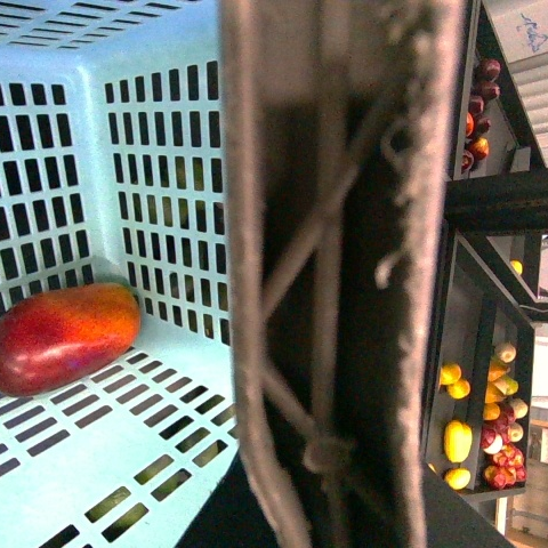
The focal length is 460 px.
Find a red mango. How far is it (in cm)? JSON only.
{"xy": [59, 339], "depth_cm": 28.1}
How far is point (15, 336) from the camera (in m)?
0.270
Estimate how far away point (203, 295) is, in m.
0.305
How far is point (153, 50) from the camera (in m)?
0.261
